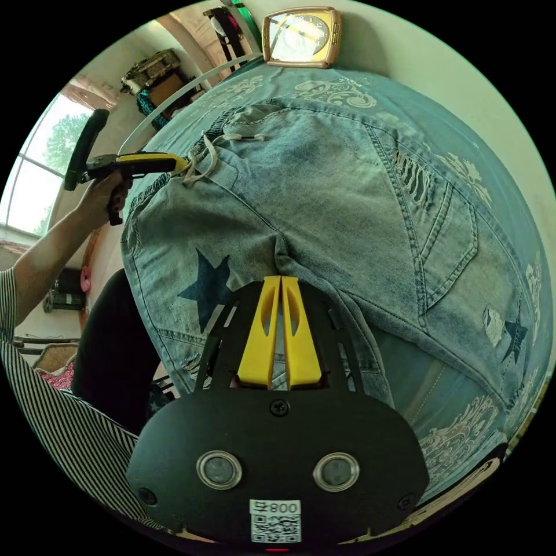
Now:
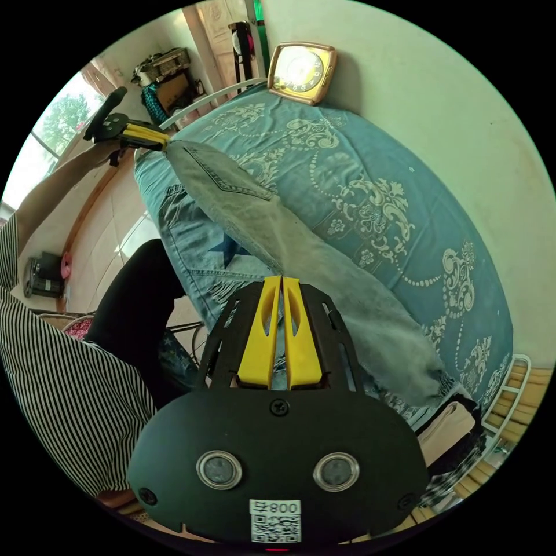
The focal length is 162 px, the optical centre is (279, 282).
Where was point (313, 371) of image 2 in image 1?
on the gripper
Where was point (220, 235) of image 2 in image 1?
[193, 266]
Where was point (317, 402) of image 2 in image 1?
on the gripper
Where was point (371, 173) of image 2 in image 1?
[437, 144]
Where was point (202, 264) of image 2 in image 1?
[171, 319]
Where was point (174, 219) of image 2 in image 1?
[138, 244]
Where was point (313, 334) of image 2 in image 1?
on the gripper
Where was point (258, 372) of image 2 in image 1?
on the gripper
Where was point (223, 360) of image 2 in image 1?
on the gripper
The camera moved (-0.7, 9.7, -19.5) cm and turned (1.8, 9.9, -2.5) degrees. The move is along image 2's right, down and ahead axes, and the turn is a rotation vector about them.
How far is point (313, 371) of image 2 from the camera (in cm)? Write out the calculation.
Same point in image 1: it moves with the camera, so can't triangulate
Depth ≈ 6.1 cm
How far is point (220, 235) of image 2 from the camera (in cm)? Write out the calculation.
Same point in image 1: (193, 266)
Lens distortion: too large to triangulate
Depth ≈ 38.2 cm
